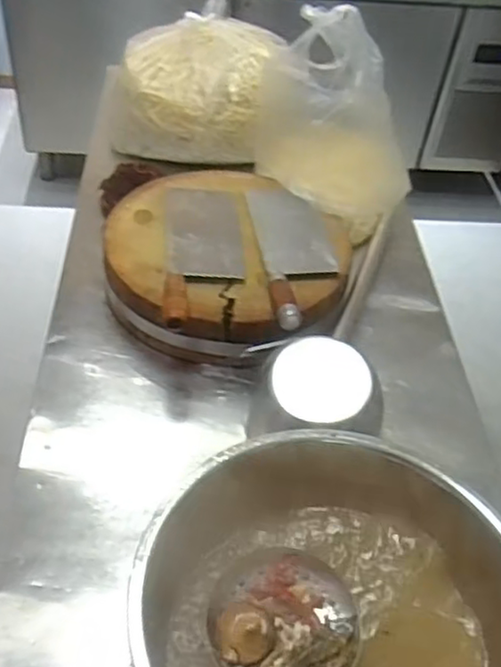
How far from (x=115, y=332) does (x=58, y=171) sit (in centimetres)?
198.9

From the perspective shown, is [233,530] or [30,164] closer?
[233,530]

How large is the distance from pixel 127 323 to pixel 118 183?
35.5 centimetres

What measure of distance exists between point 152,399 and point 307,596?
0.375 metres

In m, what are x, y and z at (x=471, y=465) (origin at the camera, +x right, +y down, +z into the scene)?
(0.279, 0.167, 0.860)

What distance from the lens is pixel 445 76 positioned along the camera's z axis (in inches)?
99.38

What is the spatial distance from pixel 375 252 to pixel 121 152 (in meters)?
0.550

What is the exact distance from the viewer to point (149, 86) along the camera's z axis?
122.3cm

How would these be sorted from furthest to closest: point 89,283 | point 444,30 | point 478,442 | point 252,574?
point 444,30, point 89,283, point 478,442, point 252,574

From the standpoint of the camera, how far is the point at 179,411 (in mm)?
888

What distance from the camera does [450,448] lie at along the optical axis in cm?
87.6

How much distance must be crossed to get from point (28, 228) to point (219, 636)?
7.099 ft

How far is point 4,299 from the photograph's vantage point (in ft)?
7.304

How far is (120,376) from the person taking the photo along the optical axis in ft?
3.007

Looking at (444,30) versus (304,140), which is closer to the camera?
(304,140)

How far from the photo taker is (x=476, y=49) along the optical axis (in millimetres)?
2469

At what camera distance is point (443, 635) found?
63.8 centimetres

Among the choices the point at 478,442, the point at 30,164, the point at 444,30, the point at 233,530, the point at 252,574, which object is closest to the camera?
the point at 252,574

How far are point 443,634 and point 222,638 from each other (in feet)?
0.724

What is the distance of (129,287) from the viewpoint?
92.3 centimetres

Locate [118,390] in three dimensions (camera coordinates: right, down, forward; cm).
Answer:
(-17.8, 7.7, 90.0)

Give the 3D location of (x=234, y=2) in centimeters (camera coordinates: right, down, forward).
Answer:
(-5.4, -107.5, 224.9)

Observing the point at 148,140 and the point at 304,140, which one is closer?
the point at 304,140
